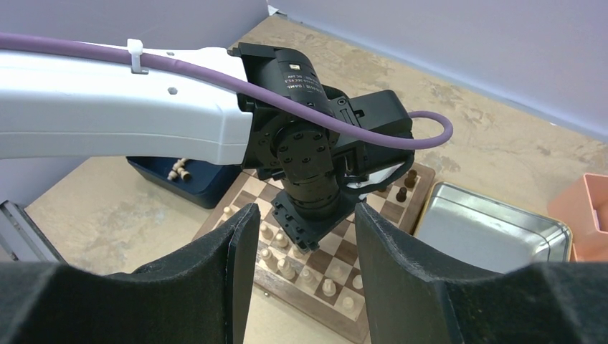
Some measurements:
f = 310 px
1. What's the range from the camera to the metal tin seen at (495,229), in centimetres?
Around 46.6 cm.
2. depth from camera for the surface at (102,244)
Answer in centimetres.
Roughly 51.8 cm from the viewpoint.
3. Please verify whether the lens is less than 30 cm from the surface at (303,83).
yes
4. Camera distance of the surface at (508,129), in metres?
Roughly 0.559 m.
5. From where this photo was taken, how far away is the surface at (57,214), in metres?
Its depth is about 0.560 m.
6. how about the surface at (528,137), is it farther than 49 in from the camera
no
